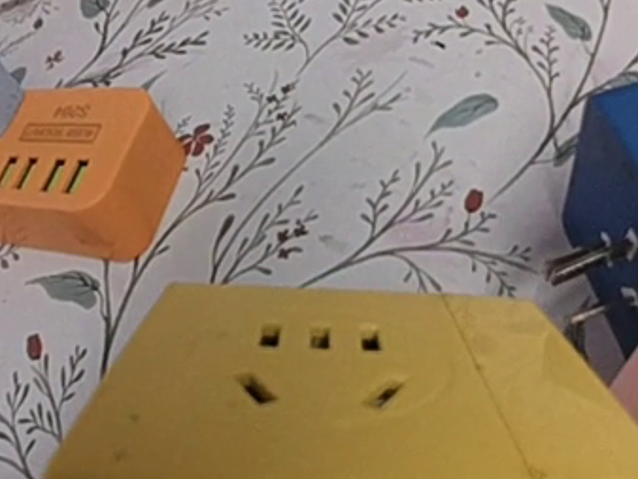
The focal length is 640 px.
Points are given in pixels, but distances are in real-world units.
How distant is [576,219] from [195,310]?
0.389ft

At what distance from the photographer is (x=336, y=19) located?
0.797 ft

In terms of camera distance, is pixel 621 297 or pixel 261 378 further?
pixel 621 297

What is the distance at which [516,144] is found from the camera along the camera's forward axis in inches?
7.74

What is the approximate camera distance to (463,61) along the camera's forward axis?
0.219 metres

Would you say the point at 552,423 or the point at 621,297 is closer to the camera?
the point at 552,423

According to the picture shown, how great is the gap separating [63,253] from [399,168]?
0.118 m

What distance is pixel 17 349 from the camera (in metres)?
0.198

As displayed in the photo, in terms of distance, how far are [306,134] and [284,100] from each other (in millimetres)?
19

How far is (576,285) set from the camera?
0.169 m

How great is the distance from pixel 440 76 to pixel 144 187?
0.107 metres

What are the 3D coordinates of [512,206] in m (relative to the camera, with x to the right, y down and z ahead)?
(0.058, -0.010, 0.186)

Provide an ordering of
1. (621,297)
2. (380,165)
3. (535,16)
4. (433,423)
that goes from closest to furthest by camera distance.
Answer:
(433,423), (621,297), (380,165), (535,16)

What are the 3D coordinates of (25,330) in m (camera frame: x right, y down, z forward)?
(-0.100, 0.030, 0.201)

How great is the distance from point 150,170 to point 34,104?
54 millimetres

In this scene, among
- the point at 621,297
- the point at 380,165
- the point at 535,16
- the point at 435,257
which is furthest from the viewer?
the point at 535,16

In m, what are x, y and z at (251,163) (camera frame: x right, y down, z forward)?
(-0.022, -0.026, 0.214)

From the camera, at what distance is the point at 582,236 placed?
16.3 cm

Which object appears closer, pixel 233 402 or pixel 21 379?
pixel 233 402

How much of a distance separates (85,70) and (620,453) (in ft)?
0.861

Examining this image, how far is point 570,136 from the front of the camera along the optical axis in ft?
0.636

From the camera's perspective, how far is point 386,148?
0.206 m

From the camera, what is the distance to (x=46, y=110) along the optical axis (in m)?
0.207
